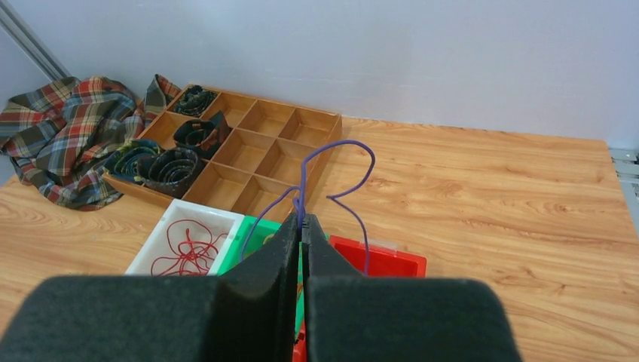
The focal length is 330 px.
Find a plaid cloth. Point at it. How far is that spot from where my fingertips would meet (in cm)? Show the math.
Where the fingertips would meet: pixel (303, 222), depth ≈ 14.9 cm
Plaid cloth: pixel (67, 122), depth ≈ 65.4 cm
Forward = object depth − fingertip depth = 65.4 − 14.9 = 50.5 cm
Right of the fingertips ≈ -50.2 cm
Down from the fingertips ≈ -13.5 cm
Total distance = √(forward² + right² + down²) = √(50.5² + (-50.2)² + (-13.5)²) = 72.5 cm
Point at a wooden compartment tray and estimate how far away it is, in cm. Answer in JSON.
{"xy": [280, 131], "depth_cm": 58.0}
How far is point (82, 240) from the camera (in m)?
0.552
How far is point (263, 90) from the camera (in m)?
0.650
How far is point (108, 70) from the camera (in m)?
0.724
